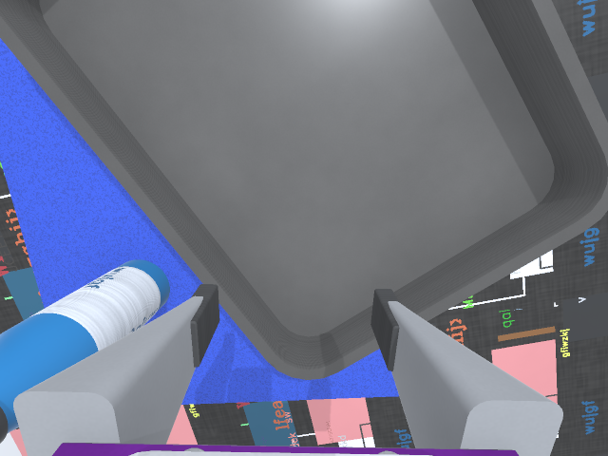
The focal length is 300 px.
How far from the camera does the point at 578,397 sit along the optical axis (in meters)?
0.244

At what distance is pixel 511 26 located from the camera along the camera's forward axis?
0.542 ft

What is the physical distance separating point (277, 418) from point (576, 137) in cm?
29.2

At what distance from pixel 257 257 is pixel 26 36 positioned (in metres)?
0.181

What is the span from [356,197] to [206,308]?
13.4 centimetres

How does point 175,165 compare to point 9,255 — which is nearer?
point 175,165

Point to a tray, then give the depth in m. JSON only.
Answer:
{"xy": [331, 147], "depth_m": 0.201}

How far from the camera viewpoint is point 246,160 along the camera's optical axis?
204 millimetres

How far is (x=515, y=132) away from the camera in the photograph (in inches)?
7.69

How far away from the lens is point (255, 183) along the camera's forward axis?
0.682ft

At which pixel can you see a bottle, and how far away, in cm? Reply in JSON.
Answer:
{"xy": [77, 329], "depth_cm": 14.8}

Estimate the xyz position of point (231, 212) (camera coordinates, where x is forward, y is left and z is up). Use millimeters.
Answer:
(213, 52, 11)

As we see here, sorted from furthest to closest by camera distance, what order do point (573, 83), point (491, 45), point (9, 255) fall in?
point (9, 255) > point (491, 45) > point (573, 83)

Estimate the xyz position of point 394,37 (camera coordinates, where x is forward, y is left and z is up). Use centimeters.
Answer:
(18.5, -5.6, 11.7)

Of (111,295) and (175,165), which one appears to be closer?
(111,295)

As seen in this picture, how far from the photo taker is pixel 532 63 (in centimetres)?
16.7

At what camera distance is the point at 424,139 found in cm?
19.8

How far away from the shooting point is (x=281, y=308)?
229 millimetres

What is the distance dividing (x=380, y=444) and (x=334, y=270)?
6.59 inches
